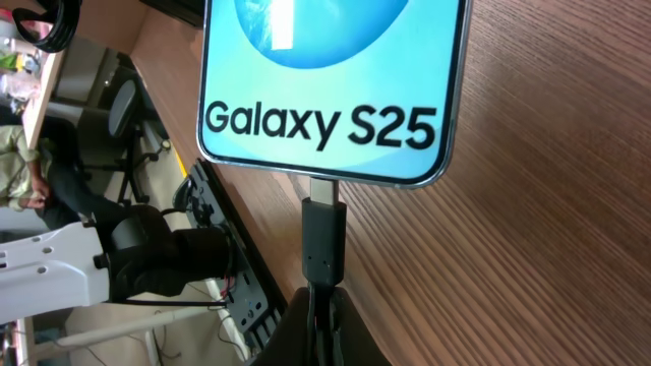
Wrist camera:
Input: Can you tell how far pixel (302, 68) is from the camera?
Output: Roughly 7.3 centimeters.
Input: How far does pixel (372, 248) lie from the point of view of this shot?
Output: Roughly 31.4 centimeters.
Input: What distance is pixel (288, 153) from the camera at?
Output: Roughly 7.6 centimeters.
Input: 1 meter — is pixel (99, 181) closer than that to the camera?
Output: Nope.
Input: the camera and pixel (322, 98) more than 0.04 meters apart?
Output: Yep.
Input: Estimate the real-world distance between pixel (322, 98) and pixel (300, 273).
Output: Roughly 32.3 centimeters.
